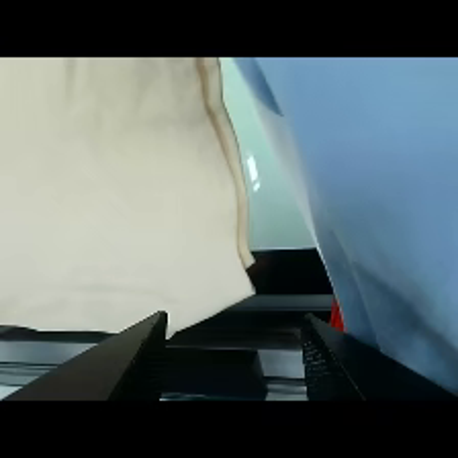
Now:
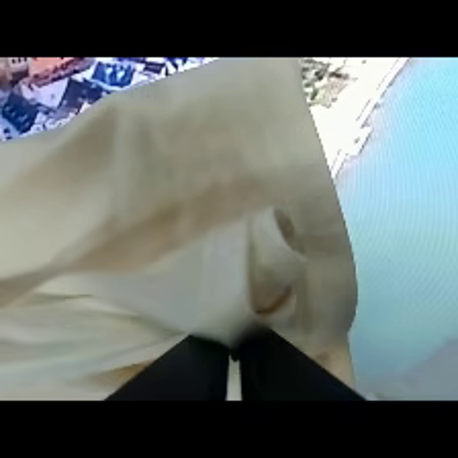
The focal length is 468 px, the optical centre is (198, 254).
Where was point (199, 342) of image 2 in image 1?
on the gripper
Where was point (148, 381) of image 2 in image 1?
on the gripper
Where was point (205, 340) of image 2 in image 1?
on the gripper
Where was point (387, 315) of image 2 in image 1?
out of view
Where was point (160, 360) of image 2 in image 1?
on the gripper
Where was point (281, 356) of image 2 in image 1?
on the gripper
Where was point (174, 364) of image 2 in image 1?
on the gripper
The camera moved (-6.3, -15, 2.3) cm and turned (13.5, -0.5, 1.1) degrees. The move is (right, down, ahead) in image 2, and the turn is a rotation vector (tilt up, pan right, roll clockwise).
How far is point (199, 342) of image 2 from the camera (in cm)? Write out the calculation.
In image 1: it moves with the camera, so can't triangulate
Depth ≈ 13.4 cm
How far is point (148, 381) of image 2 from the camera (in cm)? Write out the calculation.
In image 1: it moves with the camera, so can't triangulate
Depth ≈ 10.8 cm
